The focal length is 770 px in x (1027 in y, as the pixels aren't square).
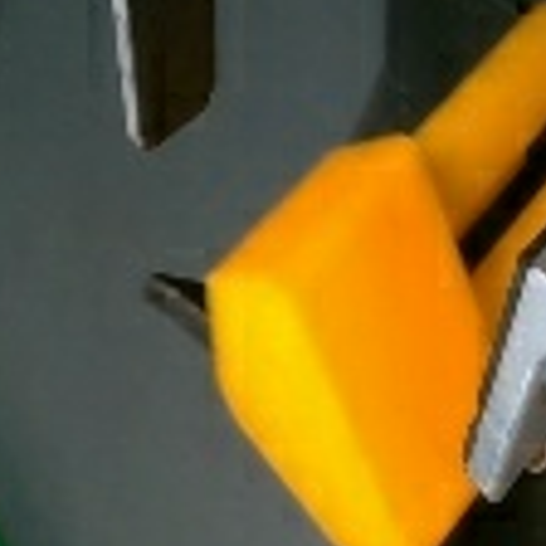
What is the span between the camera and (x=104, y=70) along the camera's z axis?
343 millimetres

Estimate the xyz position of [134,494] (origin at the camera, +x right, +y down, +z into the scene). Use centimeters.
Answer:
(-5.9, 7.0, 31.7)

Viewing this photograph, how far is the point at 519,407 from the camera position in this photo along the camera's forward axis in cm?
12.0

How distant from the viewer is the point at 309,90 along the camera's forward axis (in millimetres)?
286

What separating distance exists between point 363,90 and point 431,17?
4.3 cm

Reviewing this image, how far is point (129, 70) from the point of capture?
0.524 ft

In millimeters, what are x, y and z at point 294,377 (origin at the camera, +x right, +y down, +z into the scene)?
(5, 17, 161)

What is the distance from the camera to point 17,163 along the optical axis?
37.0cm

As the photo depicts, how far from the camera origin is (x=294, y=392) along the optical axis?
164 millimetres

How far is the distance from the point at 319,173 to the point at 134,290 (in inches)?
6.42

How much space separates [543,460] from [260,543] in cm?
11.0

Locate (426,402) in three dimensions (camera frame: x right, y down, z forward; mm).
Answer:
(33, 21, 165)

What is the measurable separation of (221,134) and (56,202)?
0.094 m

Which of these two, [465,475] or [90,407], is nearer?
[465,475]

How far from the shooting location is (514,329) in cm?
11.5

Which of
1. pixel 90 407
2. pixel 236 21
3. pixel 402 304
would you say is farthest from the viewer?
pixel 90 407

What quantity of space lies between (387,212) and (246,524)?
0.505ft

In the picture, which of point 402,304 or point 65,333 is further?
point 65,333

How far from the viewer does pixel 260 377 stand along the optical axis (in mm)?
177

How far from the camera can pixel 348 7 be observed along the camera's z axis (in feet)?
0.918

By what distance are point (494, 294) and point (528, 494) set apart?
0.062m

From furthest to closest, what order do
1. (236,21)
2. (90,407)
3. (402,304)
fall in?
(90,407)
(236,21)
(402,304)
